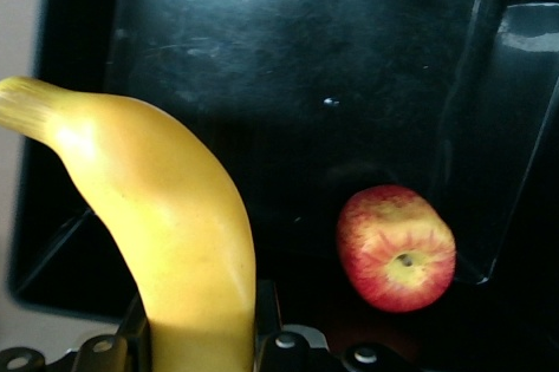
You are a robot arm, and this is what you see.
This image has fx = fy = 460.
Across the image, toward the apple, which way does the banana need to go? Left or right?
right

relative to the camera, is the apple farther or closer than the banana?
farther

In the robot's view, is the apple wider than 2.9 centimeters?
yes

